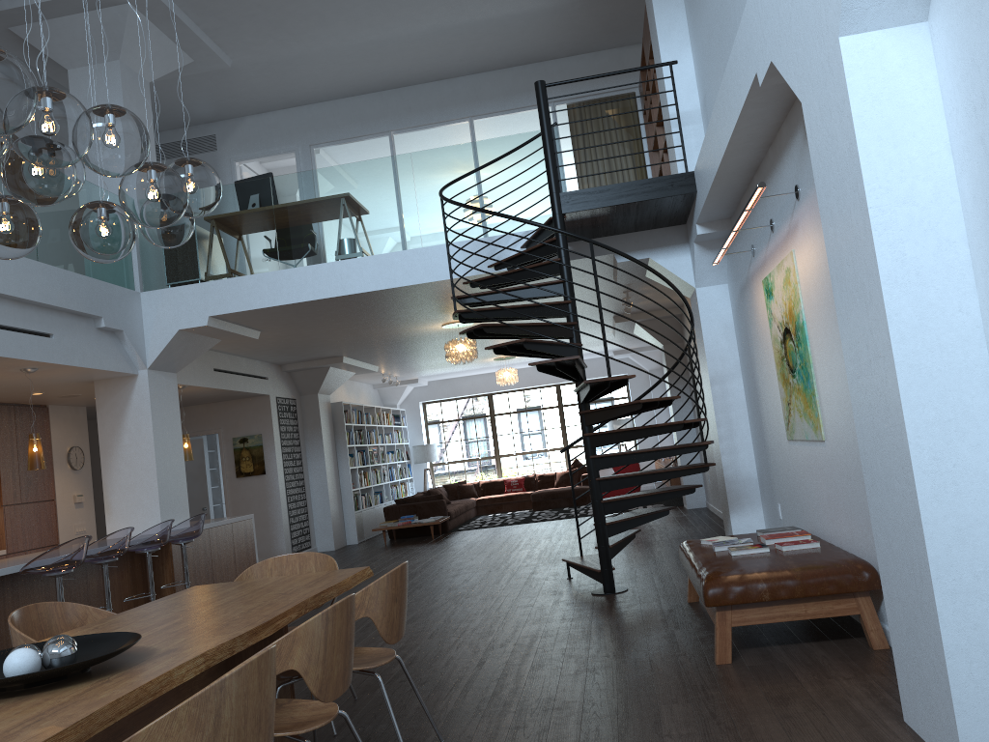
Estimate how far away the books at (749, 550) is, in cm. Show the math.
Opposite edges: (729, 551), (769, 550)
Actual size ~ 24.8 cm
Apparent size = sqrt((769 - 729)**2 + (551 - 550)**2) = 40 px
Focal length ~ 860 px
Depth = focal length * actual size / apparent size = 860 * 24.8 / 40 = 533.2 cm
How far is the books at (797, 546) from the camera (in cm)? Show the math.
Opposite edges: (775, 548), (820, 545)
Actual size ~ 27.1 cm
Apparent size = sqrt((820 - 775)**2 + (548 - 545)**2) = 45 px
Depth = focal length * actual size / apparent size = 860 * 27.1 / 45 = 517.9 cm
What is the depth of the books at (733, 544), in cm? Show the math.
Opposite edges: (713, 548), (752, 540)
Actual size ~ 25.7 cm
Apparent size = sqrt((752 - 713)**2 + (548 - 540)**2) = 40 px
Depth = focal length * actual size / apparent size = 860 * 25.7 / 40 = 552.5 cm
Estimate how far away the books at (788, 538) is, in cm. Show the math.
Opposite edges: (759, 540), (810, 534)
Actual size ~ 32.9 cm
Apparent size = sqrt((810 - 759)**2 + (540 - 534)**2) = 51 px
Depth = focal length * actual size / apparent size = 860 * 32.9 / 51 = 554.8 cm
